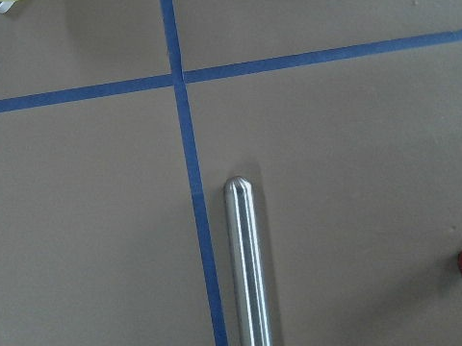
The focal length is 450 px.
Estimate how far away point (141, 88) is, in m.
0.353
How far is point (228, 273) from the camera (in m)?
0.354
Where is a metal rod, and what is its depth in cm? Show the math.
Location: (250, 295)
Edges: (233, 263), (261, 260)
Size in the image = √((261 - 233)² + (263 - 260)²) = 28 px
Real size ≈ 2.2 cm
Distance from the camera = focal length · real size / size in the image = 450 · 2.2 / 28 = 35.4 cm
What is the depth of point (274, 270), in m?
0.356
